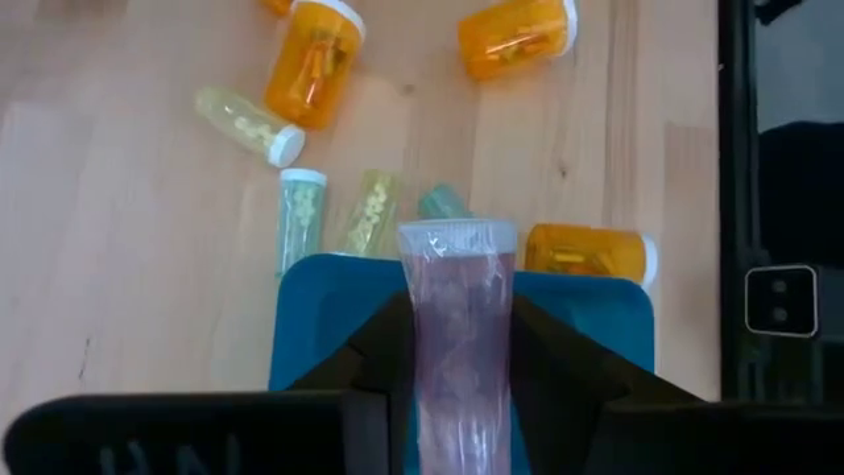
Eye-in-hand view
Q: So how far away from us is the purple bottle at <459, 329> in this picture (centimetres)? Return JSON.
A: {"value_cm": 9.2}
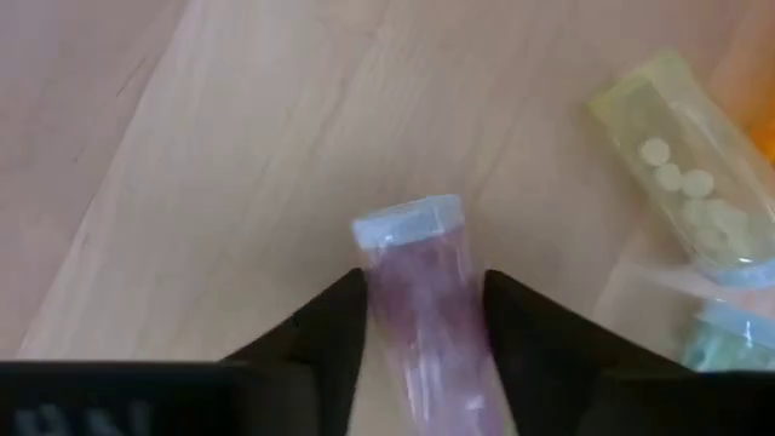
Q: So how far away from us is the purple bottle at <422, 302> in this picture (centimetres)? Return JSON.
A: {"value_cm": 10.2}
